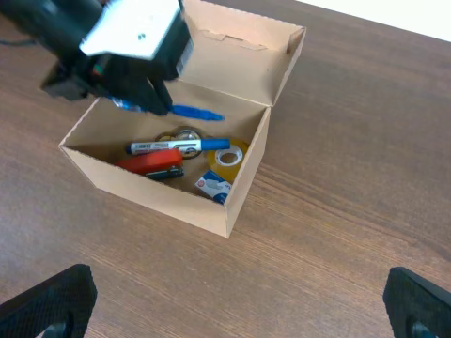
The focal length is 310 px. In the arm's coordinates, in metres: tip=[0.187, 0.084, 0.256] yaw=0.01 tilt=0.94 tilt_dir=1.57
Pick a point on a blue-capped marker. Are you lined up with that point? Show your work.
Blue-capped marker: at (188, 145)
Going straight down, the gripper lands at: (236, 322)
Offset right in the picture ~ -0.067 m
Offset up in the picture ~ 0.207 m
Picture right, in the arm's axes = (cos(yaw), sin(yaw)) = (cos(0.01), sin(0.01)) = (1.000, 0.010)
Picture up, in the arm's axes = (-sin(yaw), cos(yaw)) = (-0.010, 1.000)
Move = offset right * picture right + offset up * picture up = -0.067 * (1.000, 0.010) + 0.207 * (-0.010, 1.000) = (-0.069, 0.206) m
Goal = tip + move = (0.187, 0.084) + (-0.069, 0.206) = (0.118, 0.290) m
Distance to move = sqrt((-0.069)**2 + 0.206**2) = 0.217 m
Lined up (within 0.02 m)? 0.217 >= 0.02, so no
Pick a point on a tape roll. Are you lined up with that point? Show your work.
Tape roll: at (225, 160)
Going straight down, the gripper lands at: (236, 322)
Offset right in the picture ~ -0.017 m
Offset up in the picture ~ 0.196 m
Picture right, in the arm's axes = (cos(yaw), sin(yaw)) = (cos(0.01), sin(0.01)) = (1.000, 0.010)
Picture up, in the arm's axes = (-sin(yaw), cos(yaw)) = (-0.010, 1.000)
Move = offset right * picture right + offset up * picture up = -0.017 * (1.000, 0.010) + 0.196 * (-0.010, 1.000) = (-0.019, 0.196) m
Goal = tip + move = (0.187, 0.084) + (-0.019, 0.196) = (0.168, 0.280) m
Distance to move = sqrt((-0.019)**2 + 0.196**2) = 0.197 m
Lined up (within 0.02 m)? 0.197 >= 0.02, so no
